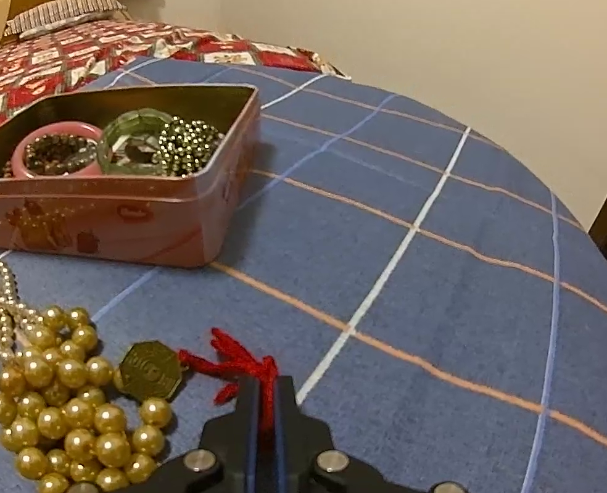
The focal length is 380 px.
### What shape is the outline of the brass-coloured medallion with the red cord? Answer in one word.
Octagon

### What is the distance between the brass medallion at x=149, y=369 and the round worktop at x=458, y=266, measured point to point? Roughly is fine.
0.16 meters

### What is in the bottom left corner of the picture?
It is a heap of shiny gold-coloured beads.

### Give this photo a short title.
Jewellery on a Checked Cloth

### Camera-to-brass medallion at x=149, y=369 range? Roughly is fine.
0.12 meters

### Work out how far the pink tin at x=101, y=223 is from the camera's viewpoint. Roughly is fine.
0.16 meters

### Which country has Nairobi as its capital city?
Kenya

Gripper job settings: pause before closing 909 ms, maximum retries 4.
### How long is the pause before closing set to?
909 ms

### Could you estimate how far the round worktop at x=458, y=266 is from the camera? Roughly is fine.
0.20 meters

